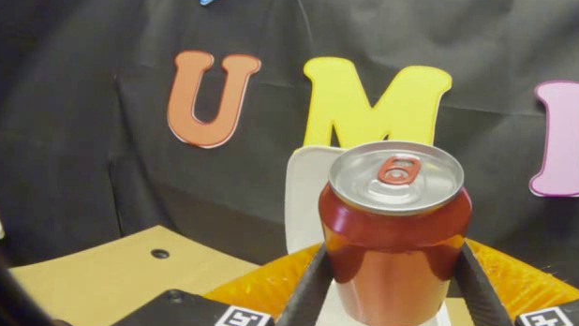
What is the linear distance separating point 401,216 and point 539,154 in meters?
0.62

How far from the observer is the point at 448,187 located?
99 mm

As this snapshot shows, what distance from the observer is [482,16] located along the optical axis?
515 millimetres

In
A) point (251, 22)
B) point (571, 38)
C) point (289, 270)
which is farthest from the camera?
point (251, 22)

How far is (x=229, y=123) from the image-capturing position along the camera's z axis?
0.81 meters

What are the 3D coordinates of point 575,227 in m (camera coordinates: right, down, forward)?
(0.641, 0.223, 0.454)

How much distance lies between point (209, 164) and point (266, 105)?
10.17 inches

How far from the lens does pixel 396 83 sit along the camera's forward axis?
625 mm

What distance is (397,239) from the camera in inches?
3.92

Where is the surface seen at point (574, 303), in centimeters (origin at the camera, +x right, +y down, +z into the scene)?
(7.8, 5.8, 5.1)

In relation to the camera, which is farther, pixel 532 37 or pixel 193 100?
pixel 193 100

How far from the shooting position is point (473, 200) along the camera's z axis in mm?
570

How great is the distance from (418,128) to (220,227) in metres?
0.63

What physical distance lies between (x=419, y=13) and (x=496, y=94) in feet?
0.98

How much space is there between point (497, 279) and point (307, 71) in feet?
2.29

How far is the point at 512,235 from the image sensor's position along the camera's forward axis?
535mm

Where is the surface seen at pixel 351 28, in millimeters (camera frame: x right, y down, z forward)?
(137, -374, 657)

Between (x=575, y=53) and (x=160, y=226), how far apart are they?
1384 millimetres

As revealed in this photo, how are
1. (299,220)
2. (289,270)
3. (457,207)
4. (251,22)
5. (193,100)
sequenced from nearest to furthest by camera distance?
(457,207) < (289,270) < (299,220) < (251,22) < (193,100)

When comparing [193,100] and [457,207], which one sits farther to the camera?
[193,100]

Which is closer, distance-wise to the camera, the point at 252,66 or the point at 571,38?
the point at 571,38

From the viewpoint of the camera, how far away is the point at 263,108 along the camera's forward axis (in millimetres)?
772

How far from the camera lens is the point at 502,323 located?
0.06m
